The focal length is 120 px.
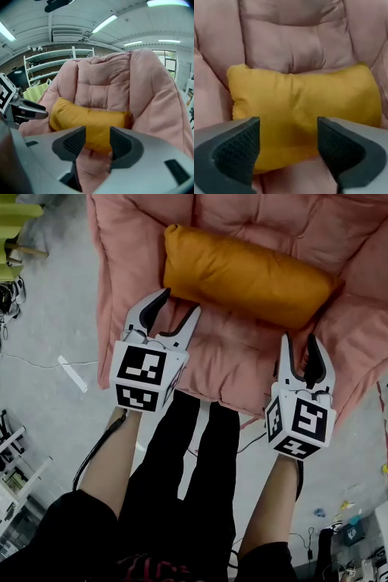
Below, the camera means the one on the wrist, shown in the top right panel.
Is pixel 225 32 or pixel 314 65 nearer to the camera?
pixel 225 32

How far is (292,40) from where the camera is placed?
0.988 feet

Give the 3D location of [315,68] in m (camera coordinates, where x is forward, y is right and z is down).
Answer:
(0.355, 0.077, -0.086)

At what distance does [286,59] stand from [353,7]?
11.53 inches

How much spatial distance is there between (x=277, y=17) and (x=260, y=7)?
0.06 m

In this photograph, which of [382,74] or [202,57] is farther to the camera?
[382,74]

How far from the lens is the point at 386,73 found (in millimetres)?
284

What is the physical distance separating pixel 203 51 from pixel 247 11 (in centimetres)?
15.7

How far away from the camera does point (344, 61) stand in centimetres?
33.9

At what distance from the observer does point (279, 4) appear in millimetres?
245

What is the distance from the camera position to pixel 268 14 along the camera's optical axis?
253 millimetres

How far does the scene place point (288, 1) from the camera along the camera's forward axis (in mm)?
244

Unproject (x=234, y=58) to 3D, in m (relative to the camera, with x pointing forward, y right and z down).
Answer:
(0.229, -0.120, -0.076)

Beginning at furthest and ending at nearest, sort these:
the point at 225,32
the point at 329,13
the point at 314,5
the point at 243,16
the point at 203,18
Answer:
1. the point at 329,13
2. the point at 314,5
3. the point at 243,16
4. the point at 225,32
5. the point at 203,18

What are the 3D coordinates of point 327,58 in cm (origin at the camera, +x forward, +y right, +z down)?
(34.1, 11.3, -11.2)

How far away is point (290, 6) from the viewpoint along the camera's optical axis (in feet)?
0.84

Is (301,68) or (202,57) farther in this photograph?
(301,68)

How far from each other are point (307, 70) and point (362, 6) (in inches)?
11.14

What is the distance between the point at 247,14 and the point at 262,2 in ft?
0.17

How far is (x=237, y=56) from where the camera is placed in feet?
0.78

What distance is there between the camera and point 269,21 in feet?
0.88

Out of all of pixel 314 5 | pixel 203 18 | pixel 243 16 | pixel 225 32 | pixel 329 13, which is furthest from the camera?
pixel 329 13

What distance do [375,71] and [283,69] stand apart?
0.927 feet
